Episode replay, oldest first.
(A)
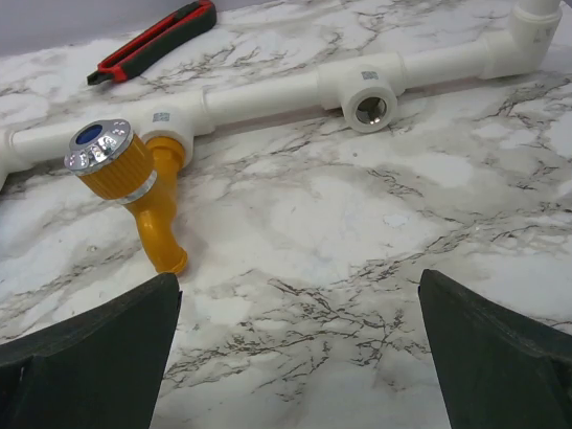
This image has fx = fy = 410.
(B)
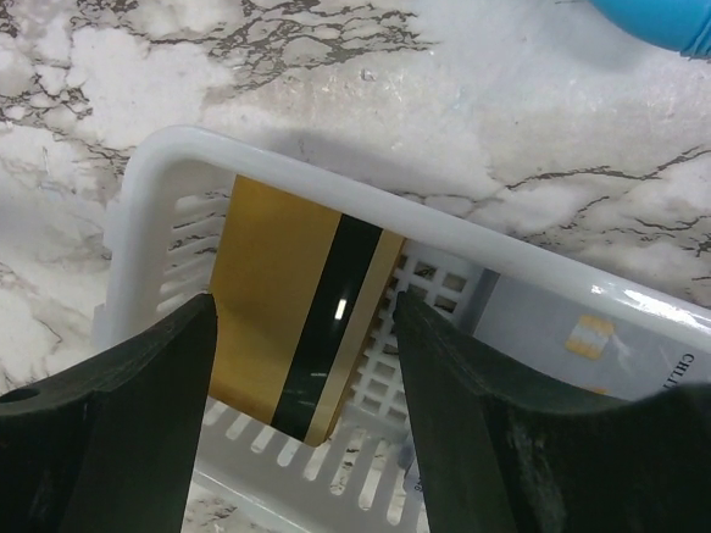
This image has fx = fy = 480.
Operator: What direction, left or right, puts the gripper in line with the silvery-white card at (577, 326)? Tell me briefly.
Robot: From what I can see, right.
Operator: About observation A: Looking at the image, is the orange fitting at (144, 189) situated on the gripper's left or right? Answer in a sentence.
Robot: That's left.
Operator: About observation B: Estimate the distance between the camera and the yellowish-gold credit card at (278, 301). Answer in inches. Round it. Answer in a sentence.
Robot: It's roughly 6 inches from the lens.
